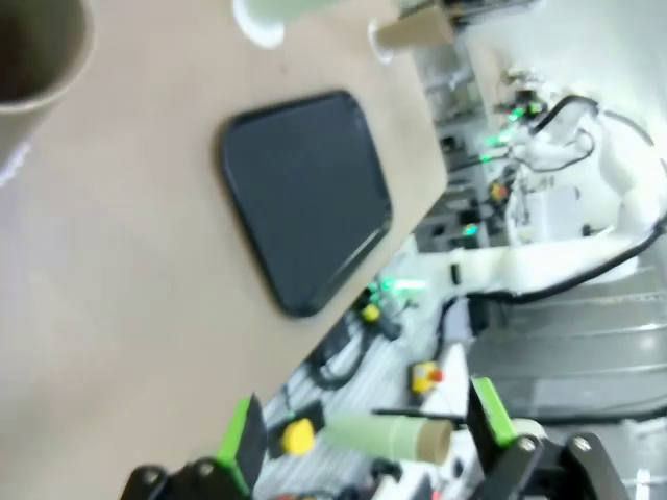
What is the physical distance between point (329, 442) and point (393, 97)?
744 millimetres

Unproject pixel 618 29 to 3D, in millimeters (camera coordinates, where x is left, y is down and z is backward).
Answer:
(-3248, -2595, -2864)

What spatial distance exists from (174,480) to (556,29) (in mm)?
4855

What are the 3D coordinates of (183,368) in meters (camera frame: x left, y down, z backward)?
(0.144, 0.107, -0.335)

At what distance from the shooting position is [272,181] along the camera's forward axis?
0.449 meters

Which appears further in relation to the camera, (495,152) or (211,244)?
(495,152)

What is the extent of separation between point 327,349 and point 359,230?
0.878 feet

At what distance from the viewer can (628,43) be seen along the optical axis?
2869 mm

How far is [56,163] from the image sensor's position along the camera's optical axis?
244mm

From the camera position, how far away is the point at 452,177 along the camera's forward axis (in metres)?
2.287

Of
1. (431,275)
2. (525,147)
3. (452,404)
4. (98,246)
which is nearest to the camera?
(98,246)

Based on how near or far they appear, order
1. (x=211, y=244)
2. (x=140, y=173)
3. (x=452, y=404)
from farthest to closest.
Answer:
(x=452, y=404), (x=211, y=244), (x=140, y=173)

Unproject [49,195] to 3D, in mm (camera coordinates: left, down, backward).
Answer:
(226, -48, -239)

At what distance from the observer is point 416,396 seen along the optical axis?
1093 millimetres

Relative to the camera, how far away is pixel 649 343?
9.470ft

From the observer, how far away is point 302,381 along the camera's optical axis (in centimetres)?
69.4

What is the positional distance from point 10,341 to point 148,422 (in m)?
0.146

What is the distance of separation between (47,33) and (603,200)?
4475 millimetres

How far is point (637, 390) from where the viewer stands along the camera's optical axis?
2.575 metres

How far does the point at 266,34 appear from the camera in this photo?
454 millimetres

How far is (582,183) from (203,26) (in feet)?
13.587

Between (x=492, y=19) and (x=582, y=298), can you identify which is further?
(x=582, y=298)
